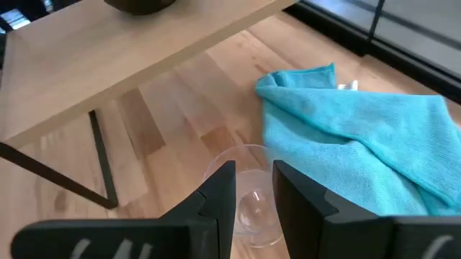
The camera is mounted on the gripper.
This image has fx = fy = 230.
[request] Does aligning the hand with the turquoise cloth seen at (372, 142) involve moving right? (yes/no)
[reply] Yes.
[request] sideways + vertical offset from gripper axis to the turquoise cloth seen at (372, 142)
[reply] 131 mm to the right, 41 mm down.
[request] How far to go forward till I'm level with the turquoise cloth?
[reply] 125 mm.
